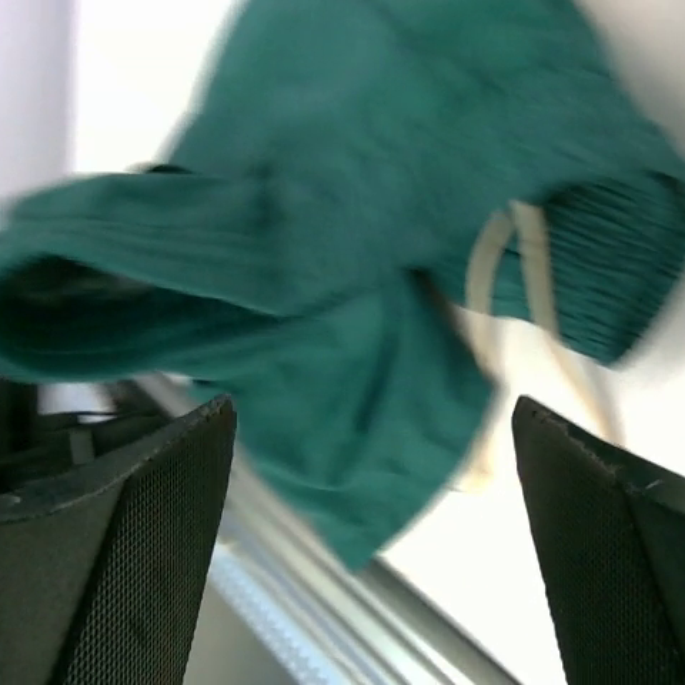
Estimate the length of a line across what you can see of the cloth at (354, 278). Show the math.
Real size: about 25.4 cm
Edges: (202, 98), (478, 425)
Apparent size = sqrt((478 - 202)^2 + (425 - 98)^2) = 428 px
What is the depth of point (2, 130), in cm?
59.5
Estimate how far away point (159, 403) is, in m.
0.553
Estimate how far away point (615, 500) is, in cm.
8.5
